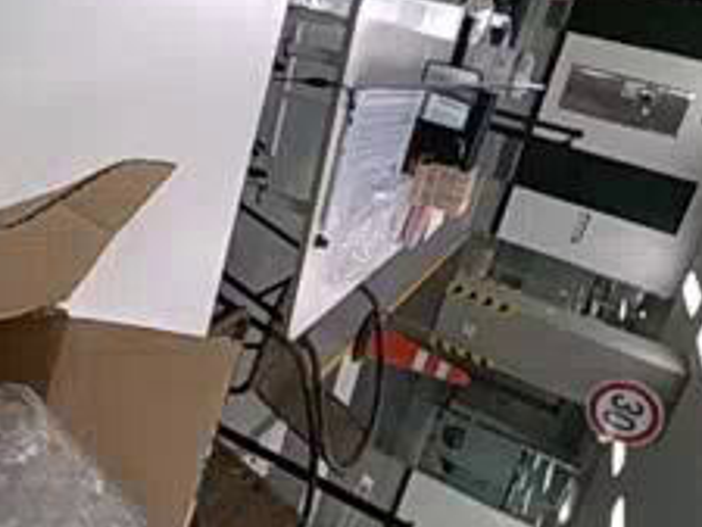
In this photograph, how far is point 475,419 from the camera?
11.579 m

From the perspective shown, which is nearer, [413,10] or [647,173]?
[413,10]

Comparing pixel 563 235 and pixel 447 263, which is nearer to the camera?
pixel 447 263

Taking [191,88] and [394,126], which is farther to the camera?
[394,126]

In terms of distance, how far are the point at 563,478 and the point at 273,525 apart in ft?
34.354

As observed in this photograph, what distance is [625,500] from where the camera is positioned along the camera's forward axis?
324.77 inches

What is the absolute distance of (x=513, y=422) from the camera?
38.169 feet

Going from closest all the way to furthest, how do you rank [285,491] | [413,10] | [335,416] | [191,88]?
[191,88] → [413,10] → [335,416] → [285,491]

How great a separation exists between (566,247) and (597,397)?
611.5cm

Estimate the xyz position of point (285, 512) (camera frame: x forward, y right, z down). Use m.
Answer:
(1.757, -0.174, 0.641)

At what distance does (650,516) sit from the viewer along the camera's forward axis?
23.305 ft

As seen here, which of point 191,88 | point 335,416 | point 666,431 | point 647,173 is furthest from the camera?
point 647,173

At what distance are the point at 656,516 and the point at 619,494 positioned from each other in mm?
1855

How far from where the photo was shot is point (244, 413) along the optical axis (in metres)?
3.309

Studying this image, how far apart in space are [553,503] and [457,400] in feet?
6.869

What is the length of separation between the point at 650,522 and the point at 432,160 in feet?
21.763

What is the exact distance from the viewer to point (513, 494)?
37.384ft

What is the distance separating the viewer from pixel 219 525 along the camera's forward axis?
1.626 metres

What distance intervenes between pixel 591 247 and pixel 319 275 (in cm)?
994.2

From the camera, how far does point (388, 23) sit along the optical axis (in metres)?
1.094

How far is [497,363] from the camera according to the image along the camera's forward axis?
334.76 inches

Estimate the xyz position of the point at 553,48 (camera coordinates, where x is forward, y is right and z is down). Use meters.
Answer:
(9.945, 2.852, -3.093)

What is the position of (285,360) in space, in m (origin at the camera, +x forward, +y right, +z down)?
(2.102, -0.210, 0.298)
